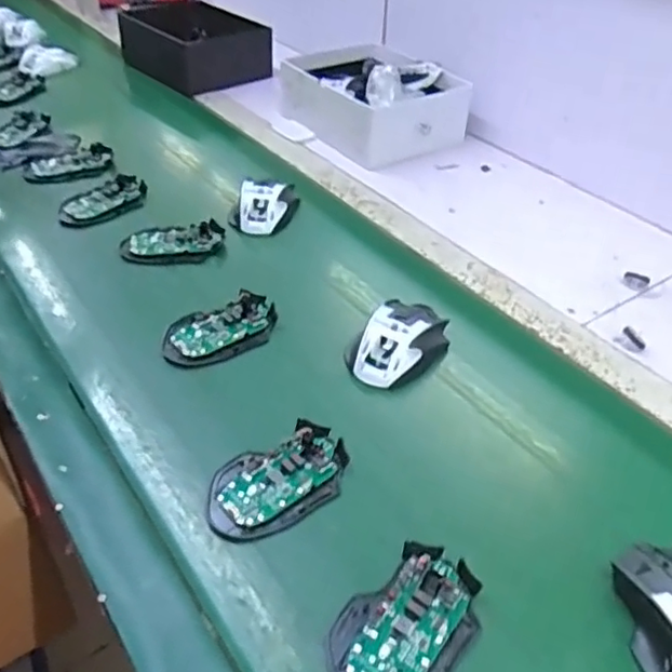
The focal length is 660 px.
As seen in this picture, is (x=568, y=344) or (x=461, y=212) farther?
(x=461, y=212)

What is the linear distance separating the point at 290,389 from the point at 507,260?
32.2 cm

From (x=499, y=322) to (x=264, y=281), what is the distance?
0.820 ft

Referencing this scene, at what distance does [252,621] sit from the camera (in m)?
0.431

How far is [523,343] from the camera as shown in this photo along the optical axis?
0.650 m

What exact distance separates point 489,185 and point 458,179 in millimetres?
44

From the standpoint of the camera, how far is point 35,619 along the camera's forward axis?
68.3cm

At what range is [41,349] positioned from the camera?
61.4cm

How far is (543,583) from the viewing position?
447 mm

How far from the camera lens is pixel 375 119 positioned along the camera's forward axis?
891 millimetres

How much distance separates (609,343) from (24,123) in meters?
0.868

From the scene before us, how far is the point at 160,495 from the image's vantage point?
1.630 feet

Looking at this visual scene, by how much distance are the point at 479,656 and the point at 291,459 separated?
0.630 ft

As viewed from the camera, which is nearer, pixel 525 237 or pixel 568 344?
pixel 568 344

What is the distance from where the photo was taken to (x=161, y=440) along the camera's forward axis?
21.37 inches

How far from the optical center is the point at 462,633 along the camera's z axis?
41.9 centimetres

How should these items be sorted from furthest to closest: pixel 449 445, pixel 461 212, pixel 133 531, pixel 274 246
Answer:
pixel 461 212
pixel 274 246
pixel 449 445
pixel 133 531

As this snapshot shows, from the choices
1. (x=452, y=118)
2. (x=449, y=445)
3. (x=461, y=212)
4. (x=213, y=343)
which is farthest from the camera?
(x=452, y=118)

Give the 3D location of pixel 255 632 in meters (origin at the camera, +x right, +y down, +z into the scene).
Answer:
(-0.052, 0.192, 0.425)

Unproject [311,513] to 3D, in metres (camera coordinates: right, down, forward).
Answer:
(-0.018, 0.132, 0.486)

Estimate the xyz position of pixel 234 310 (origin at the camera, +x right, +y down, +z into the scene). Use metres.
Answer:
(-0.100, -0.025, 0.652)

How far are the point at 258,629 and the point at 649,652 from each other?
0.809ft

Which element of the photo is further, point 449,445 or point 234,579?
point 449,445
